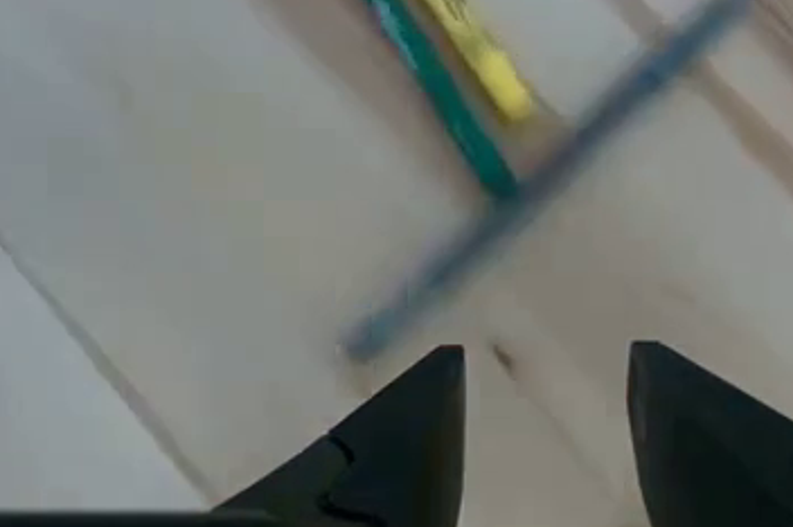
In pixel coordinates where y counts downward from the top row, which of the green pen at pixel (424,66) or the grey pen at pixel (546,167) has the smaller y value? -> the green pen
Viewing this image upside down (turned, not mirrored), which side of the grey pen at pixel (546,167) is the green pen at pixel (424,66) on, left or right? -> right
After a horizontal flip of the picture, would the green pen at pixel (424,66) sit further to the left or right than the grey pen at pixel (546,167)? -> right
